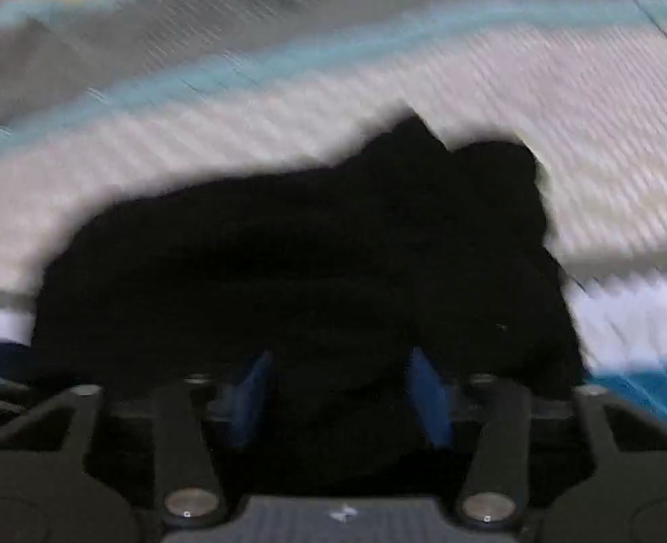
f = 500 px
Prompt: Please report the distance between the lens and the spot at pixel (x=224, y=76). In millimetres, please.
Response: 508 millimetres

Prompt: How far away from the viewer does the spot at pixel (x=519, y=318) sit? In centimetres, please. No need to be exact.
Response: 14 centimetres

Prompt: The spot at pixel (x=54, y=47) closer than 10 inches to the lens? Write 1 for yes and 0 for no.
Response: 0

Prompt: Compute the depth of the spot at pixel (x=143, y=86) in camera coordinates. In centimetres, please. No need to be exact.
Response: 56 centimetres

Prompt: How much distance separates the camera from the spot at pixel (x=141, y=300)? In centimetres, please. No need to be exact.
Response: 17 centimetres

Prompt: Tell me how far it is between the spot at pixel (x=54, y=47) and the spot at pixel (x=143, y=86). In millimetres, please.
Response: 323 millimetres

